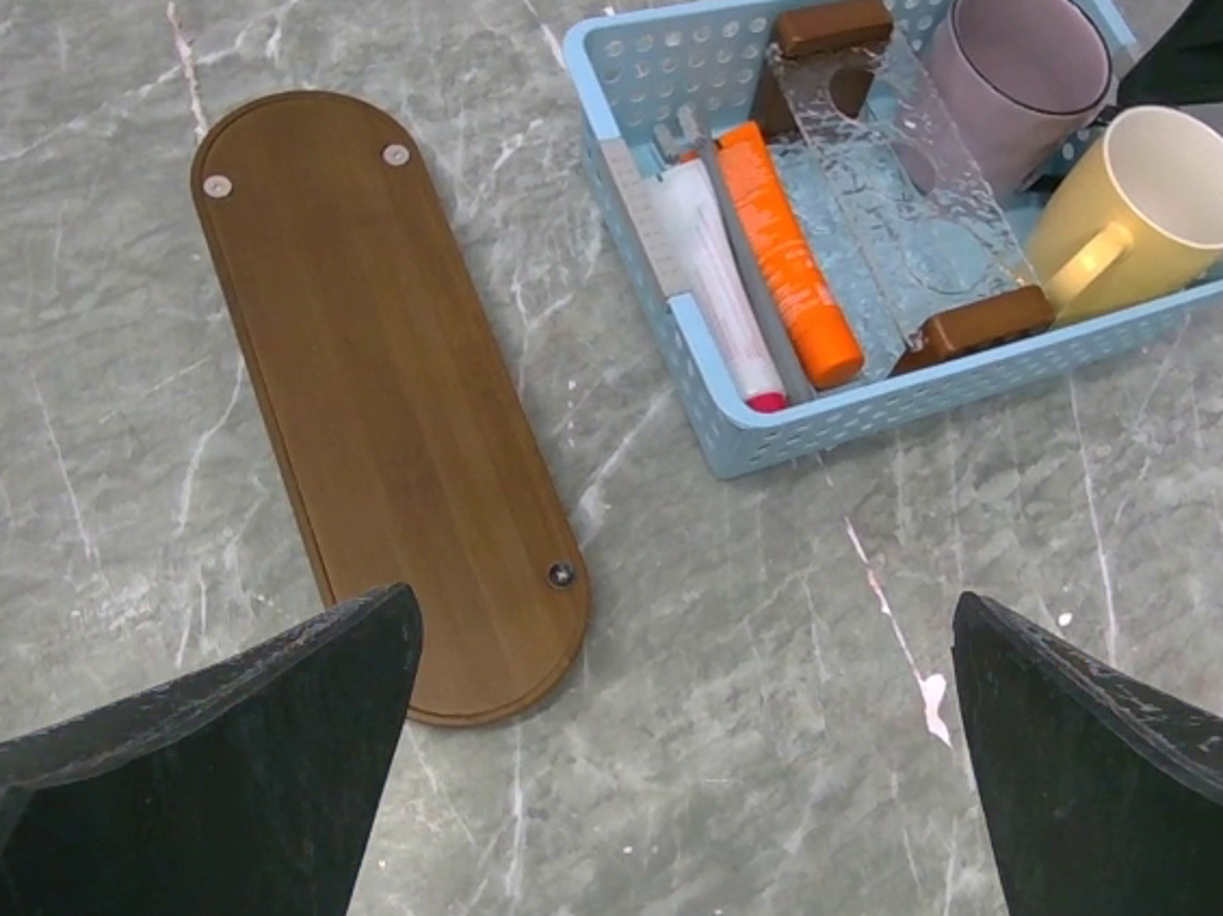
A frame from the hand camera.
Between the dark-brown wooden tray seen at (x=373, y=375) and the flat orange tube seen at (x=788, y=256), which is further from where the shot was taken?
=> the flat orange tube
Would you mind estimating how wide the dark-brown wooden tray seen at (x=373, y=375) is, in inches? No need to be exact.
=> approximately 4 inches
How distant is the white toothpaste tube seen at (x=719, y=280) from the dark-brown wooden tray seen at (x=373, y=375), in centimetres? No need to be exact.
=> approximately 17 centimetres
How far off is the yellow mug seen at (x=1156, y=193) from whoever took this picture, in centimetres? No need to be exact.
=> approximately 44 centimetres
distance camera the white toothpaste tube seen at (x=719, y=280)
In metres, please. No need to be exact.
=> approximately 0.45 metres
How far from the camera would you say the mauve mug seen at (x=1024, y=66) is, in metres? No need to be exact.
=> approximately 0.48 metres
